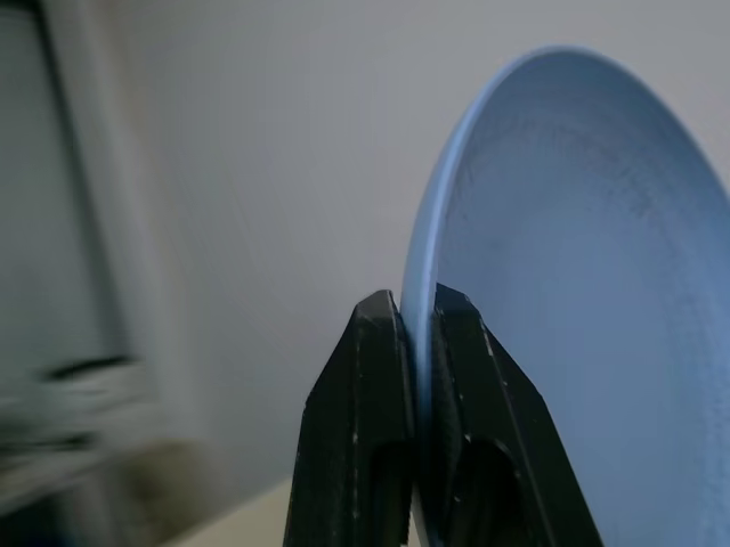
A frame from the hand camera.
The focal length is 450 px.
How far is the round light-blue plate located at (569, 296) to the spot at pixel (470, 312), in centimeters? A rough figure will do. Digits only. 9
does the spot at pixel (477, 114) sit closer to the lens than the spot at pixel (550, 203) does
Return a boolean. True
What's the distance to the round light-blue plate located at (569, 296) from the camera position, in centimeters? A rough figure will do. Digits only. 15
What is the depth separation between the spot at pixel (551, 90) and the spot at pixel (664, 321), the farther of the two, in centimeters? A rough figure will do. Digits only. 5
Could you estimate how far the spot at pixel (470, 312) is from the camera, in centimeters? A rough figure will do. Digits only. 7
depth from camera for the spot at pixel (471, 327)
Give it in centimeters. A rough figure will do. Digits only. 7
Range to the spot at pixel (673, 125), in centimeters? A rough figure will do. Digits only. 16
